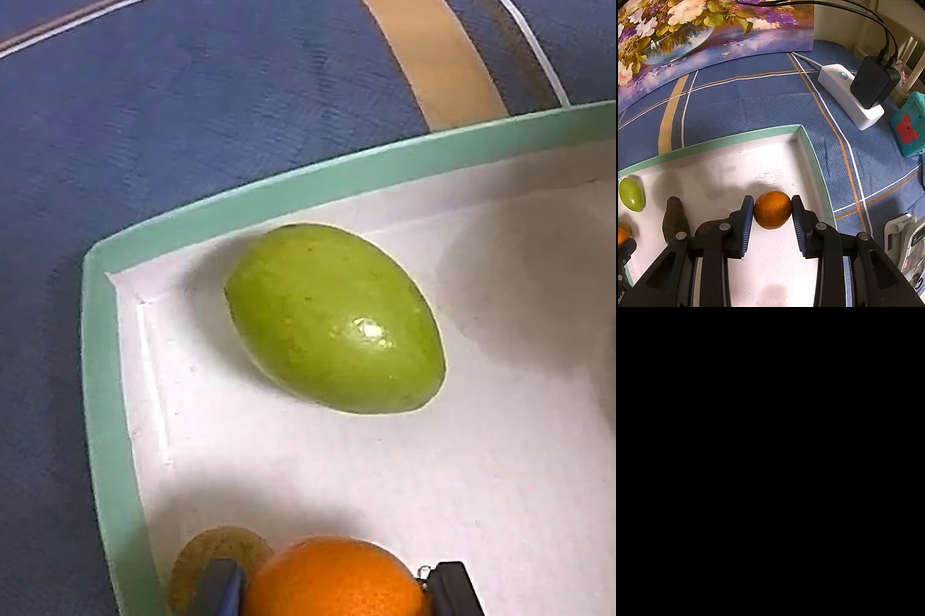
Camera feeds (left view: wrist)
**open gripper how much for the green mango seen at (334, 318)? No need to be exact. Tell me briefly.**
0.04 m, roughly.

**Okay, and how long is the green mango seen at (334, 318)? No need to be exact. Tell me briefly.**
About 0.05 m.

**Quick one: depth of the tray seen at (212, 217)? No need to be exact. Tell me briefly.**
Close to 0.15 m.

